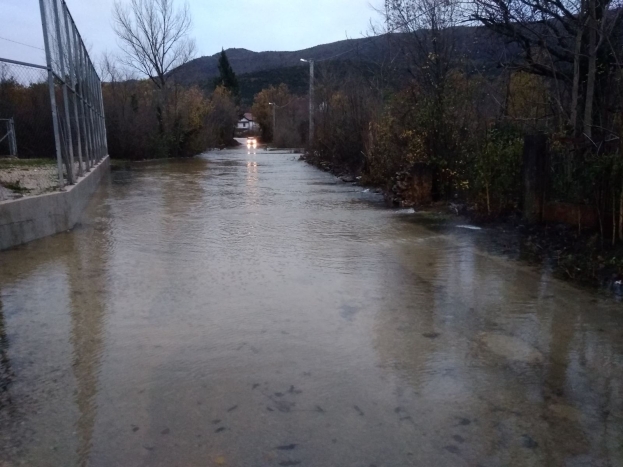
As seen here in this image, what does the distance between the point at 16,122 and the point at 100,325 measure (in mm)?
16927

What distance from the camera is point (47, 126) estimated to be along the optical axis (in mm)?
19531

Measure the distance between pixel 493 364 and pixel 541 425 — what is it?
31.0 inches

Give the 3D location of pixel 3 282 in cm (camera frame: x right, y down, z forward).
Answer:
(-303, 48, 568)

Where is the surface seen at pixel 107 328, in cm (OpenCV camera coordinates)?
(-159, 74, 450)

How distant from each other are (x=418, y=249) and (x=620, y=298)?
2621 mm

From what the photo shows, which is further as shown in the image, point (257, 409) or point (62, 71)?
point (62, 71)

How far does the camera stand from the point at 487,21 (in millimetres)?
9312

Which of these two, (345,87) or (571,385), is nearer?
(571,385)

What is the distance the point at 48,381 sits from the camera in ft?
11.8

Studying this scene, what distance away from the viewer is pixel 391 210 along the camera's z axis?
35.9 ft

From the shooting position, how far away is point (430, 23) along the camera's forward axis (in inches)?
465

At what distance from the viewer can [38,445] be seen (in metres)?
2.90

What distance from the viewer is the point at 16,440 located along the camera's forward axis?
9.64 ft

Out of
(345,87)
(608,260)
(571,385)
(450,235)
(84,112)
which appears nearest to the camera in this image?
(571,385)

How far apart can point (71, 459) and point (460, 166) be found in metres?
9.27

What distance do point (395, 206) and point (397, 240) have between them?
3562 mm

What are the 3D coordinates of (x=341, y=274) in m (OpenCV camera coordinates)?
(0.32, 0.43, 6.11)

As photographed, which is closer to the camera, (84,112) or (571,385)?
(571,385)

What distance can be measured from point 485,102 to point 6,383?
10362 millimetres

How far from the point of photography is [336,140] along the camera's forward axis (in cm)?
2058

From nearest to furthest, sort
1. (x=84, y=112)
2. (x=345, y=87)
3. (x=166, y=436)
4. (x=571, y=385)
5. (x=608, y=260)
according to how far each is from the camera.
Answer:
(x=166, y=436), (x=571, y=385), (x=608, y=260), (x=84, y=112), (x=345, y=87)

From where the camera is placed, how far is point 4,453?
2.83 metres
